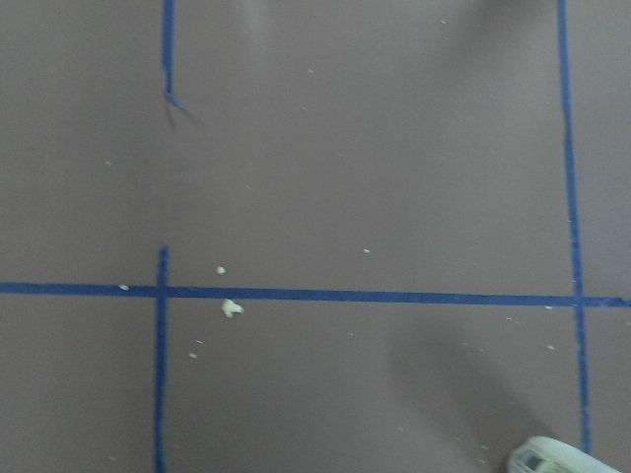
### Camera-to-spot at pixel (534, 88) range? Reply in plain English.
46.3cm from the camera.

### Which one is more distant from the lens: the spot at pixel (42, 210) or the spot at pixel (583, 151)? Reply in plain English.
the spot at pixel (583, 151)

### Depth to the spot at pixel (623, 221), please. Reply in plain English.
Depth: 46.4cm.

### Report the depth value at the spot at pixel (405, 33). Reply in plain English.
Depth: 45.2cm.

